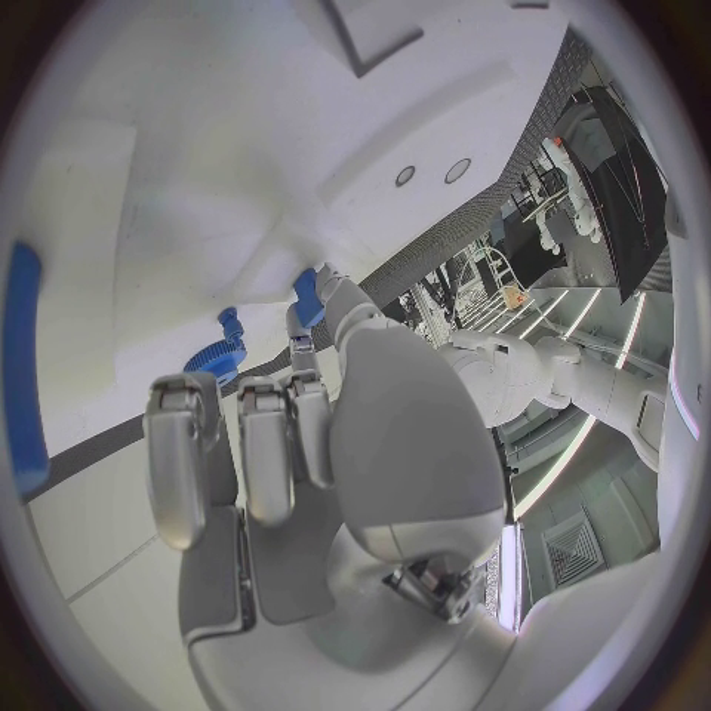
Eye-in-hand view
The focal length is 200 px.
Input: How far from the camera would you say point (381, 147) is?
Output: Close to 7.0 cm.
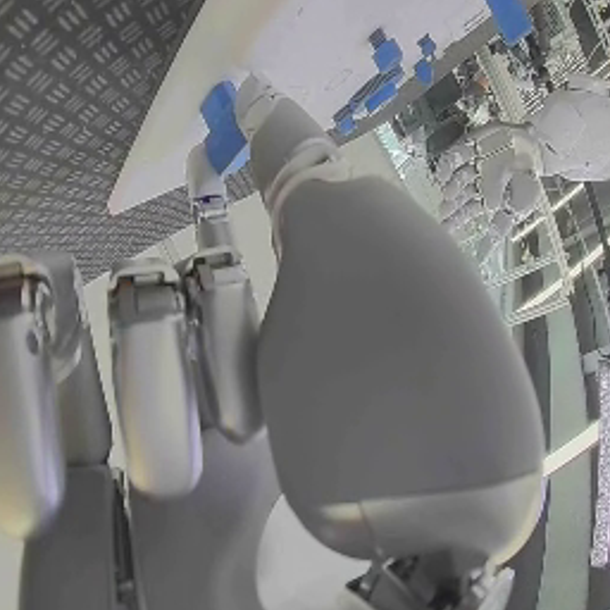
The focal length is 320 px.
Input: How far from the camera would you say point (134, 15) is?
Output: Close to 6.0 cm.
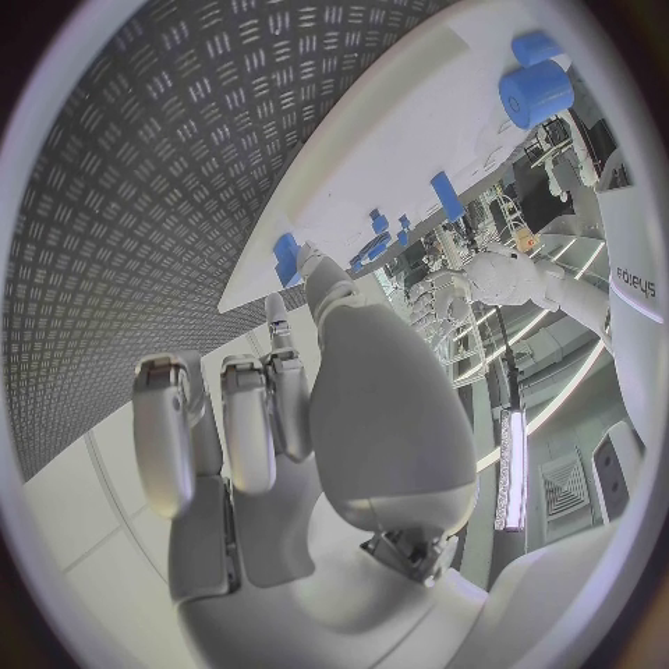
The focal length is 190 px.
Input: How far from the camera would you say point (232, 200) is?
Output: Close to 7.3 cm.
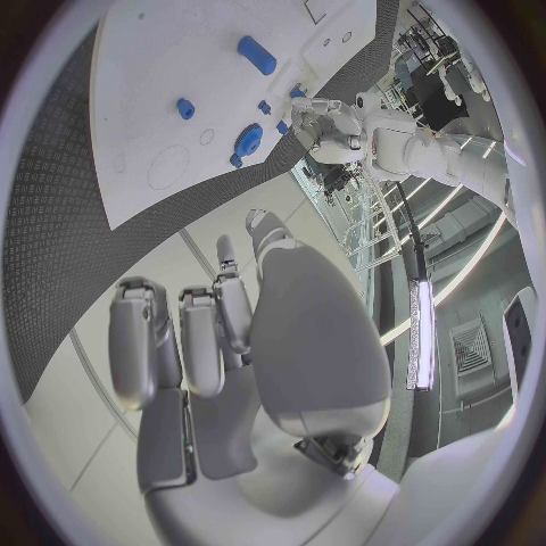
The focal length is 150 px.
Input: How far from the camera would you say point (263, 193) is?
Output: Close to 116.4 cm.
